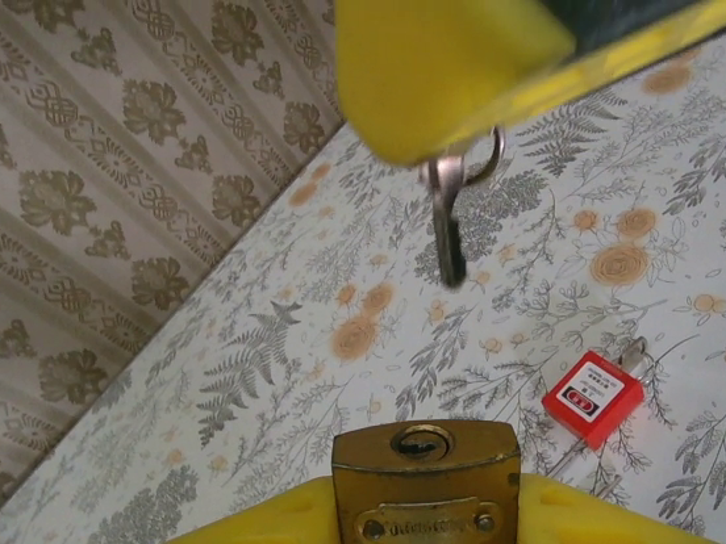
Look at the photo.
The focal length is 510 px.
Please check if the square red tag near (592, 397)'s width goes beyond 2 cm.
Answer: yep
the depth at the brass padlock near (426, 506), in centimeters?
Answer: 8.1
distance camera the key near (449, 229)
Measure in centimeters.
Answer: 8.7
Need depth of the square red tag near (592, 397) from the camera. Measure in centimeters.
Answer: 29.6
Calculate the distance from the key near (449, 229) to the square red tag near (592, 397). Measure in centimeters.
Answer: 23.9
